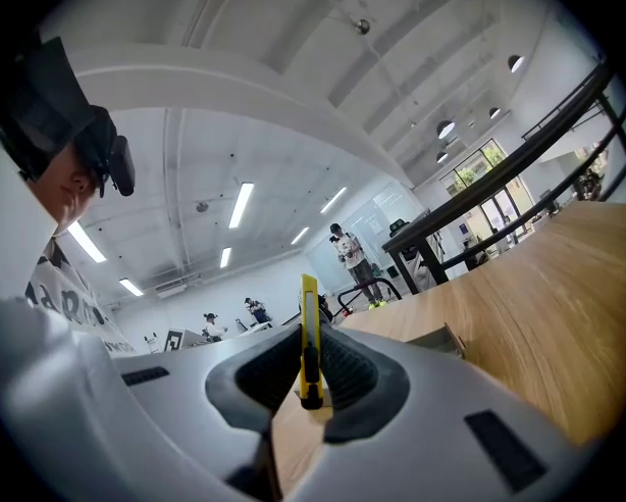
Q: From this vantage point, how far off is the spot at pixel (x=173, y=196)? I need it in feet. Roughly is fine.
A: 7 feet, roughly.
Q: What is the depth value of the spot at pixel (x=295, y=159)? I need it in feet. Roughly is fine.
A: The depth is 11 feet.
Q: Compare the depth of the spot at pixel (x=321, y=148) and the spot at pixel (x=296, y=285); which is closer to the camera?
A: That's the spot at pixel (x=321, y=148).
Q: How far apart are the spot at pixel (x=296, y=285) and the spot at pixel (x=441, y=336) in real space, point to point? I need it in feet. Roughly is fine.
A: Roughly 20 feet in a straight line.
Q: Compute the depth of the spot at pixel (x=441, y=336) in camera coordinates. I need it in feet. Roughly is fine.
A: Roughly 1 foot from the viewpoint.
